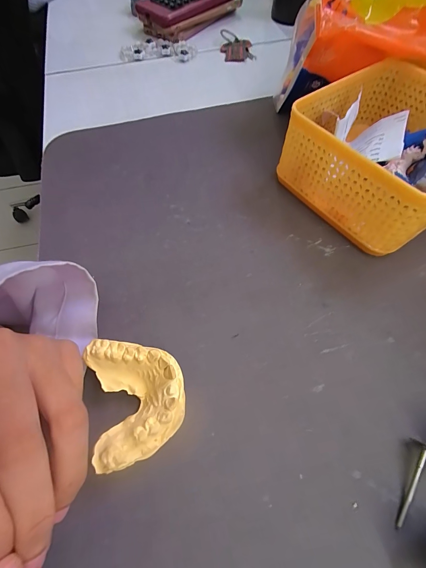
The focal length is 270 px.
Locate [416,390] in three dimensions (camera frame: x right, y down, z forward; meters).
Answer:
(0.129, 0.068, 0.178)

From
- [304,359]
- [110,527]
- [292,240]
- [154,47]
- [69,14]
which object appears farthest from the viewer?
[69,14]

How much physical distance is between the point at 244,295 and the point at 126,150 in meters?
0.205

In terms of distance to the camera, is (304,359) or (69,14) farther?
(69,14)

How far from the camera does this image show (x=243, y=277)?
0.708ft

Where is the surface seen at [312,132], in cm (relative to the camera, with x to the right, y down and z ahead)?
(7.3, -11.2, 20.7)

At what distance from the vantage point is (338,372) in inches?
7.17

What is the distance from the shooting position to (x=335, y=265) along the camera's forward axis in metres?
0.223

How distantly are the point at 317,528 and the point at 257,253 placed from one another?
0.174m

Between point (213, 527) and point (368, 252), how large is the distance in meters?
0.214

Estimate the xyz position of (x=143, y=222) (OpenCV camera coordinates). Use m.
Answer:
(-0.064, -0.055, 0.244)

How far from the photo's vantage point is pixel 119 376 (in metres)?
0.166

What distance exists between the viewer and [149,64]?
0.399 metres

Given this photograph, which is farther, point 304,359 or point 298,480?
point 304,359

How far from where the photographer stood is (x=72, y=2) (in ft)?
1.632

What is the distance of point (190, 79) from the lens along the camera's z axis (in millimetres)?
418

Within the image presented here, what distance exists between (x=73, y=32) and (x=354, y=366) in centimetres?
75.7

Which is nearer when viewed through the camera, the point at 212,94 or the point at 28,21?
the point at 212,94

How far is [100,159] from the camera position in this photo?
28.4cm

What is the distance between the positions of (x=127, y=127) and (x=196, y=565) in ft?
1.222

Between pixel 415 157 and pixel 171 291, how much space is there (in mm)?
221

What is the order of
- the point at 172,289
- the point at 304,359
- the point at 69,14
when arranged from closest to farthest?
1. the point at 304,359
2. the point at 172,289
3. the point at 69,14

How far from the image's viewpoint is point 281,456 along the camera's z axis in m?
0.159
